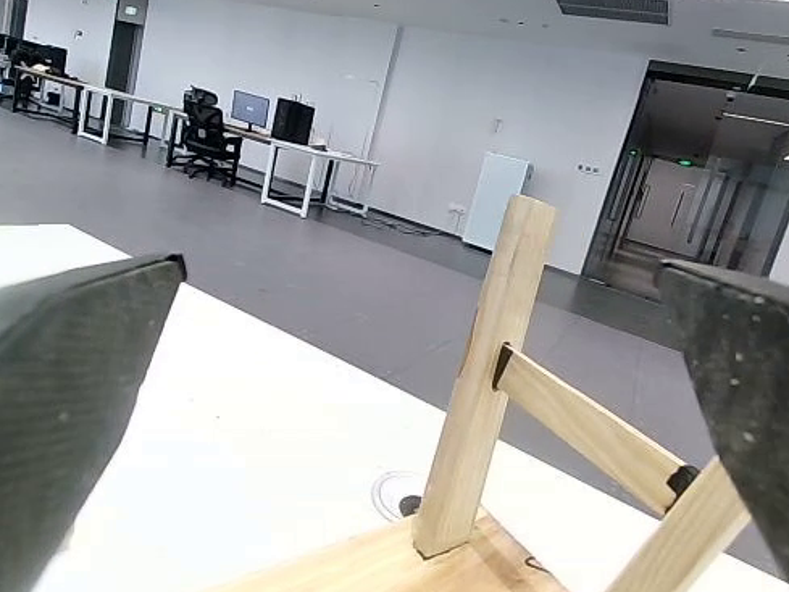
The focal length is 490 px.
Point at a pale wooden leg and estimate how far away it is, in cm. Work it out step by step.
Position in the image: (452, 492)
Edges: (435, 554), (536, 200)
Span in pixels = √((536 − 435)² + (554 − 200)²) = 368 px
True span ≈ 21.3 cm
Depth = focal length × true span ÷ span in pixels = 490 × 21.3 ÷ 368 = 28.4 cm
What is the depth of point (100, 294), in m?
0.069
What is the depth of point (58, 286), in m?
0.062
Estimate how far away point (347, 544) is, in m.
0.282
